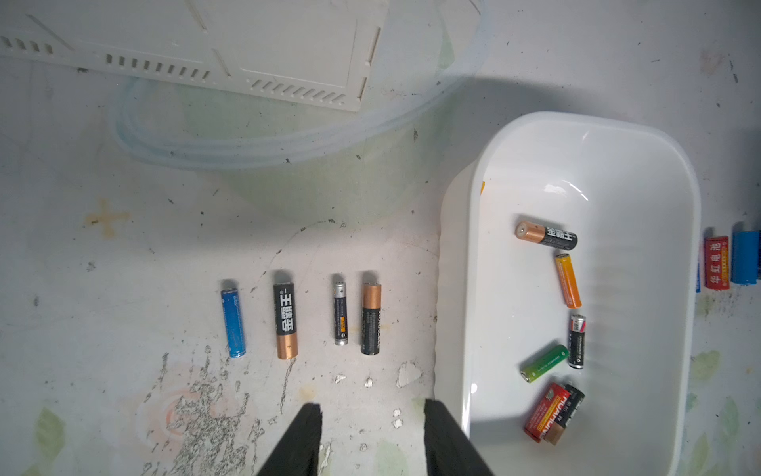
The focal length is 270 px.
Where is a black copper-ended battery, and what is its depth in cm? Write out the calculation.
Position in the image: (371, 290)
Edges: (369, 354), (372, 284)
Size in pixels = √((372 − 369)² + (354 − 284)²) = 70 px
Real size ≈ 4.8 cm
Depth = focal length × real size / size in pixels = 270 × 4.8 / 70 = 18.5 cm
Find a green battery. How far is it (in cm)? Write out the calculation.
Position in the image: (556, 356)
Edges: (523, 377), (566, 348)
Size in pixels = √((566 − 523)² + (377 − 348)²) = 52 px
Real size ≈ 4.5 cm
Depth = focal length × real size / size in pixels = 270 × 4.5 / 52 = 23.4 cm
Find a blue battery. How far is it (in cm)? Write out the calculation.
Position in the image: (231, 306)
Edges: (228, 288), (238, 356)
Size in pixels = √((238 − 228)² + (356 − 288)²) = 69 px
Real size ≈ 4.4 cm
Depth = focal length × real size / size in pixels = 270 × 4.4 / 69 = 17.2 cm
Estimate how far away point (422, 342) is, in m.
0.212
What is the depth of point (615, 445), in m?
0.197
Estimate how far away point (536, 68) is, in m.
0.216
